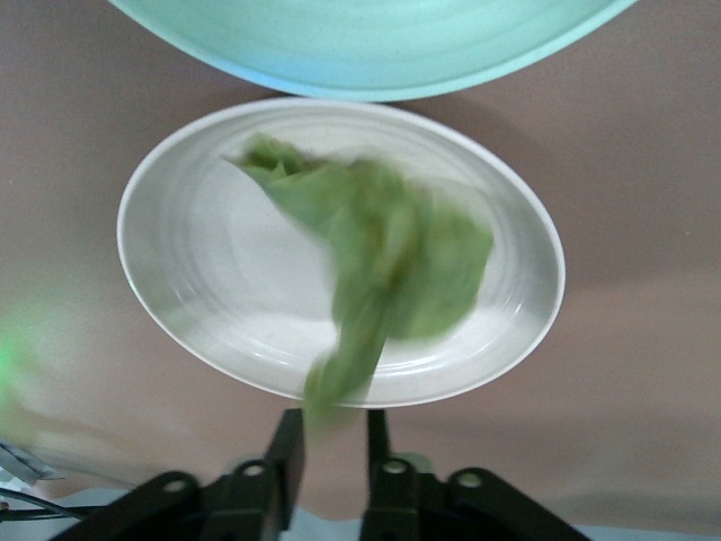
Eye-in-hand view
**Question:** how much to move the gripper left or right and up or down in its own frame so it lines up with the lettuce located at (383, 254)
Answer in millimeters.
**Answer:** Right by 19 mm, then up by 65 mm

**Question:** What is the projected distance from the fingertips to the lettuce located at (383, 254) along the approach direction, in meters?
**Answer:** 0.019 m

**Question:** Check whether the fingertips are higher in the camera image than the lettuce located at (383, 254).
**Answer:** No

